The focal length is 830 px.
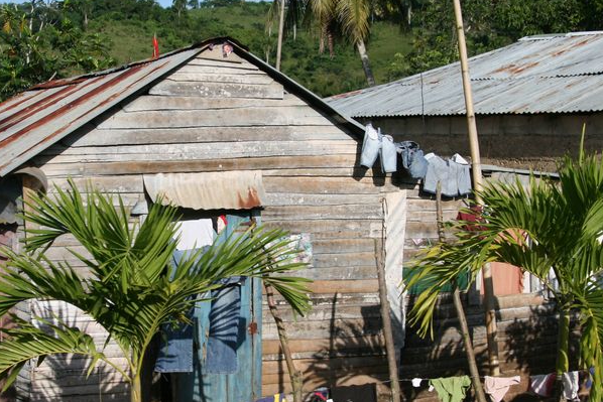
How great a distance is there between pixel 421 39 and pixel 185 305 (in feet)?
68.1

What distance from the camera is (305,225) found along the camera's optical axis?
850 centimetres

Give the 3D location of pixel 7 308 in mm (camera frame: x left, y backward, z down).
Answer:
(1982, -5524, 729)

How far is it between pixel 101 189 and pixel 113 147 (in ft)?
1.37

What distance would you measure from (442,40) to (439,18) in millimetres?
1285

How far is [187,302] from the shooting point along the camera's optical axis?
5.95m

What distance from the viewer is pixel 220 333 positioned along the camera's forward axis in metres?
7.80

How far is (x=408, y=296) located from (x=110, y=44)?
12679 mm

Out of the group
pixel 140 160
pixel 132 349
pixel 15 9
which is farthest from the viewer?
pixel 15 9

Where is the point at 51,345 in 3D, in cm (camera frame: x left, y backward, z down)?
(173, -570, 100)

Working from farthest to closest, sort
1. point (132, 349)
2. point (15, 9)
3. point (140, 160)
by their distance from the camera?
1. point (15, 9)
2. point (140, 160)
3. point (132, 349)

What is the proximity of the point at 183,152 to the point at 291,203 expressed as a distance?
48.5 inches

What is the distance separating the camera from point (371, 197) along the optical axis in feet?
28.6

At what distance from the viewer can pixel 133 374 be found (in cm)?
589

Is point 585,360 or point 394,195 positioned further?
point 394,195

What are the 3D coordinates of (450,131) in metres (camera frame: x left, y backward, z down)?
(-2.19, -12.45, -1.03)

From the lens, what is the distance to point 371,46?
47.9 meters

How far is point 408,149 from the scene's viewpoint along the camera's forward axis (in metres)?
8.54

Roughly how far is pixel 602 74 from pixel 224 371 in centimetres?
703

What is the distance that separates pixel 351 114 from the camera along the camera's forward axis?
14863 mm

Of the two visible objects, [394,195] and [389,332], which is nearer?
[389,332]

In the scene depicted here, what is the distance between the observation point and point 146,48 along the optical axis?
131 ft

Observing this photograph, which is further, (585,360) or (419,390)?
(419,390)
